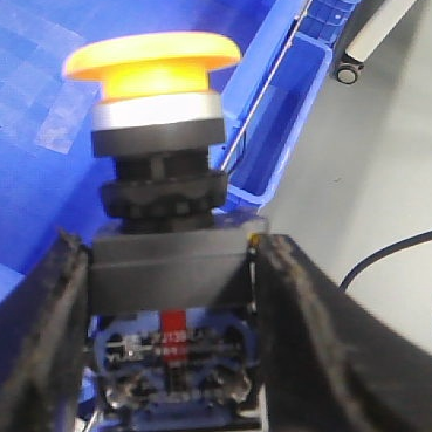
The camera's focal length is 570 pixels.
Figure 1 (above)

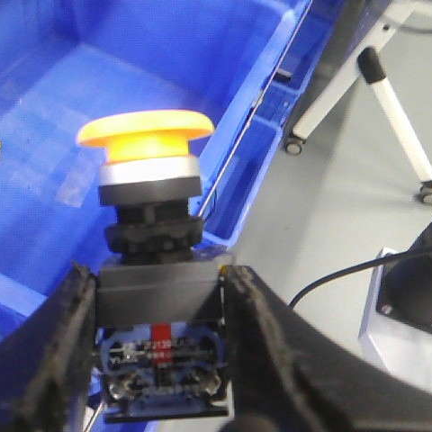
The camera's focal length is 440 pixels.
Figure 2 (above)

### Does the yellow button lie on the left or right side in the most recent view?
left

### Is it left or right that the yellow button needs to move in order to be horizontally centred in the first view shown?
right

